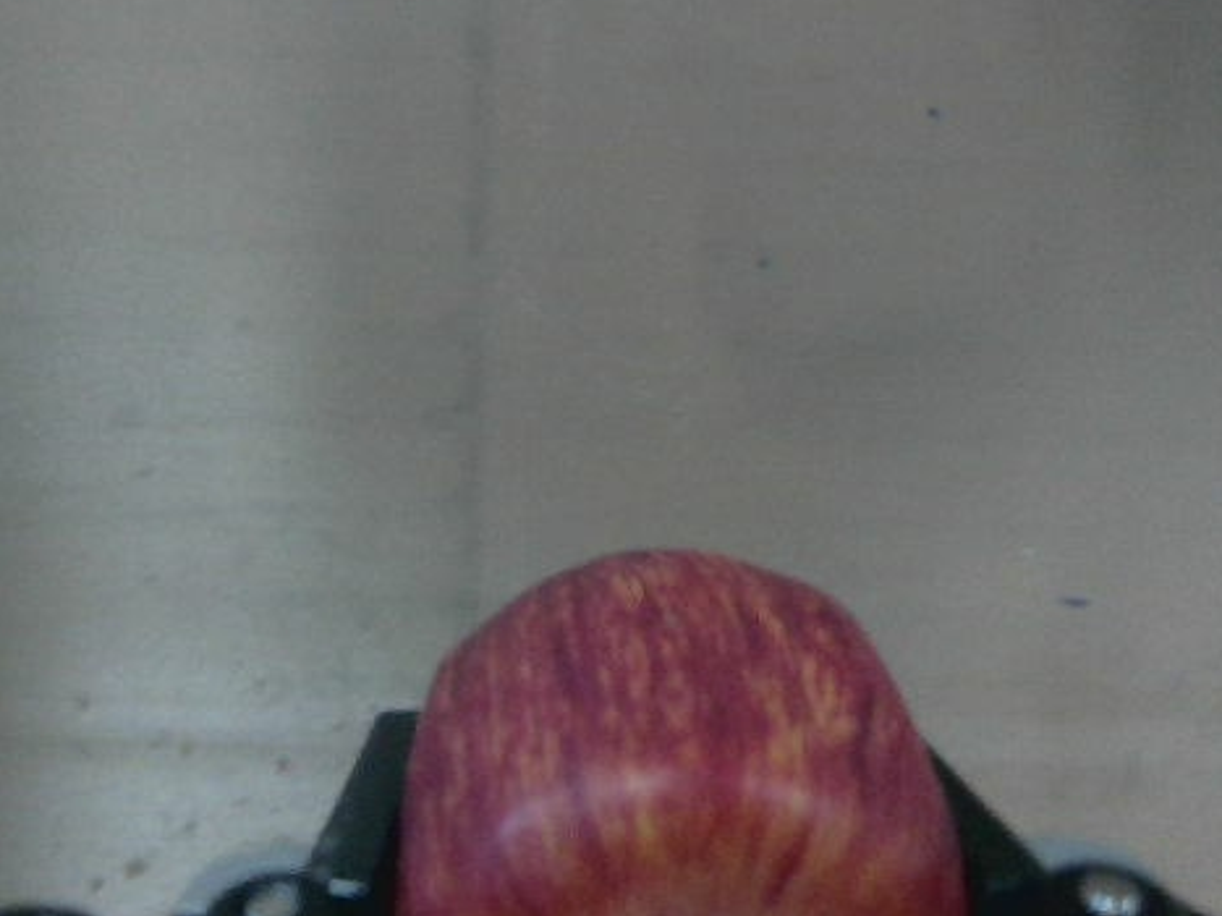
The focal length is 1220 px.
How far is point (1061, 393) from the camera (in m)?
0.261
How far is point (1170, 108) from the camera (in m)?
0.257
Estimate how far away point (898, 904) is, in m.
0.116
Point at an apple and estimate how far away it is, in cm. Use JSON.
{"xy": [673, 765], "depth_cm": 11.7}
